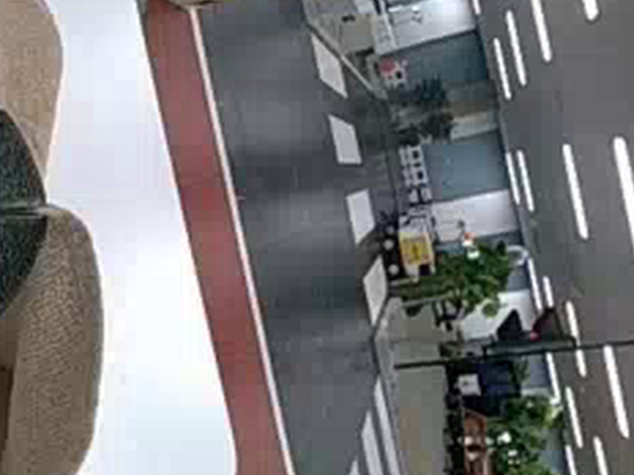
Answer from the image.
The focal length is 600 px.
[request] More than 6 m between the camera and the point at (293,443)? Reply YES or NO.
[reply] NO
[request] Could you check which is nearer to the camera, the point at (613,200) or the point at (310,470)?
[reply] the point at (310,470)
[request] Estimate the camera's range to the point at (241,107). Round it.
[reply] 3.6 m
